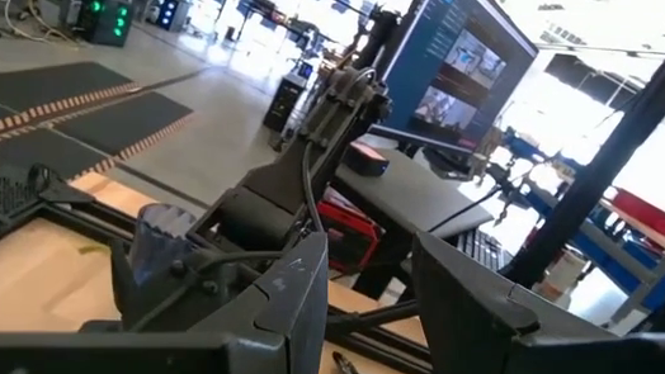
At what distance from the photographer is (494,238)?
4.453 feet

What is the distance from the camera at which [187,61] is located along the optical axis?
5210 mm

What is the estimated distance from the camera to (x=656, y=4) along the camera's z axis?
405.3cm

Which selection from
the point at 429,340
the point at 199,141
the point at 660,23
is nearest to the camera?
the point at 429,340

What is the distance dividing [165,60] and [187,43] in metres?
0.764

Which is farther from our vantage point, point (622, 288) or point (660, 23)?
point (660, 23)

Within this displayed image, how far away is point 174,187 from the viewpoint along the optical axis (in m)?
2.577

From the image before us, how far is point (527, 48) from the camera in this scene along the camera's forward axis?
1304 millimetres

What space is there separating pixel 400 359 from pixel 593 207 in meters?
0.402

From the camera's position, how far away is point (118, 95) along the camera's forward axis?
336.5cm

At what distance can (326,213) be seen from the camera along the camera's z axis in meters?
2.391

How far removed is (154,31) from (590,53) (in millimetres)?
5530

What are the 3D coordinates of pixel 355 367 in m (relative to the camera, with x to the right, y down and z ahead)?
(0.038, 0.297, 0.675)

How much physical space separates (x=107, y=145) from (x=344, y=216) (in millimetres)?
1606

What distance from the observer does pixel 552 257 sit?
2.085 ft

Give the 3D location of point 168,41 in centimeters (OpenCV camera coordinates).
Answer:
(-223.0, -197.7, 552.7)

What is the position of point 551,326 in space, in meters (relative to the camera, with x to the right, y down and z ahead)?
(0.032, 0.021, 0.060)

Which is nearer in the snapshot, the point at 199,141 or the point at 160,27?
the point at 199,141

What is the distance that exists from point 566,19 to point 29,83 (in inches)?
213.12

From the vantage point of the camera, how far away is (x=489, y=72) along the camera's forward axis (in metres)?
1.240

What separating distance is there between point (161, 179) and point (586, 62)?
4946mm

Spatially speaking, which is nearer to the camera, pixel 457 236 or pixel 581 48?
pixel 457 236

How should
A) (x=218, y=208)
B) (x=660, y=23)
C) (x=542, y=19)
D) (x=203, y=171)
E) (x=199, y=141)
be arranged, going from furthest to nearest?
1. (x=542, y=19)
2. (x=660, y=23)
3. (x=199, y=141)
4. (x=203, y=171)
5. (x=218, y=208)
